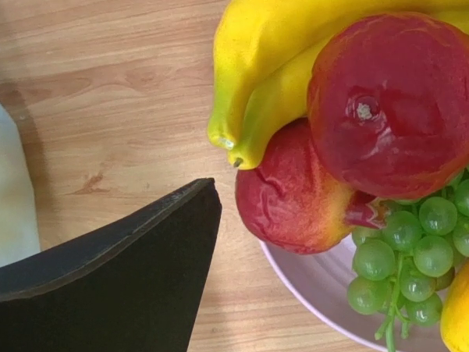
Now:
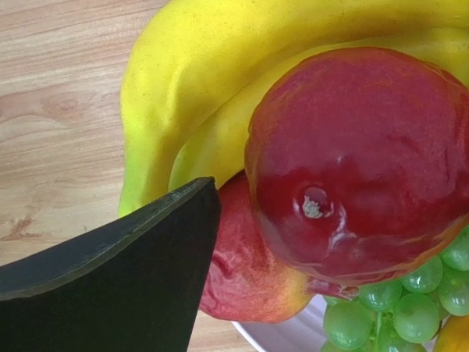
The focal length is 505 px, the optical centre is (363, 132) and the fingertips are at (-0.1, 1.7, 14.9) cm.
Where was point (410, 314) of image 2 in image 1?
[429, 249]
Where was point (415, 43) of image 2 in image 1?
[442, 20]
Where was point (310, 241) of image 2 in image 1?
[359, 142]
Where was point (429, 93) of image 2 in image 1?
[454, 39]
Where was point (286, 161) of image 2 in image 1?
[344, 83]
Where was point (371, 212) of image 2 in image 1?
[408, 118]
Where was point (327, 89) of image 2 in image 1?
[377, 32]
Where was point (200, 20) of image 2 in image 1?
out of view
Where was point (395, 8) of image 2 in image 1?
out of view
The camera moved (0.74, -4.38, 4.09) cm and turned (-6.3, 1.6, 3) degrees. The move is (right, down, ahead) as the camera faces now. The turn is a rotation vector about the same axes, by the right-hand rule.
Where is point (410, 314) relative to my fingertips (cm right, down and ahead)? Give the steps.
In image 1: (429, 249)
Lens distortion: small
With the camera's turn undone = (429, 249) rotated by (6.3, -1.6, -3) degrees = (418, 188)
Parallax in y = 188 - 314 = -126 px
Pixels from centre = 188 - 132 = 56 px
Depth = (focal length * move down - pixels from centre * move ahead) / parallax = (505 * (-4.38) - 56 * 4.09) / (-126) = (-2211.9 - 229.04) / (-126) = -2440.94 / (-126) = 19.4 cm
Right of the camera = (x - centre x) * depth / focal length = (410 - 363) * 19.4 / 505 = 1.8 cm
Down from the camera = (y - centre y) * depth / focal length = (314 - 132) * 19.4 / 505 = 7.0 cm
Offset = (right, down, depth) - fingertips = (1.8, 7.0, 19.4) - (-0.1, 1.7, 14.9) = (1.9, 5.3, 4.5) cm
Is that point where the fingertips would close? no
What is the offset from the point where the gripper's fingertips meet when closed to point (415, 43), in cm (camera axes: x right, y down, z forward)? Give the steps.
In image 1: (442, 20)
Lens distortion: small
With the camera's turn undone = (442, 20) rotated by (6.3, -1.6, -3) degrees = (422, -43)
Parallax in y = -43 - 43 = -86 px
Pixels from centre = -43 - 132 = -175 px
Depth = (focal length * move down - pixels from centre * move ahead) / parallax = (505 * (-4.38) - (-175) * 4.09) / (-86) = (-2211.9 - (-715.75)) / (-86) = -1496.15 / (-86) = 17.4 cm
Right of the camera = (x - centre x) * depth / focal length = (415 - 363) * 17.4 / 505 = 1.8 cm
Down from the camera = (y - centre y) * depth / focal length = (43 - 132) * 17.4 / 505 = -3.1 cm
Offset = (right, down, depth) - fingertips = (1.8, -3.1, 17.4) - (-0.1, 1.7, 14.9) = (1.9, -4.8, 2.5) cm
Is that point where the fingertips would close? no
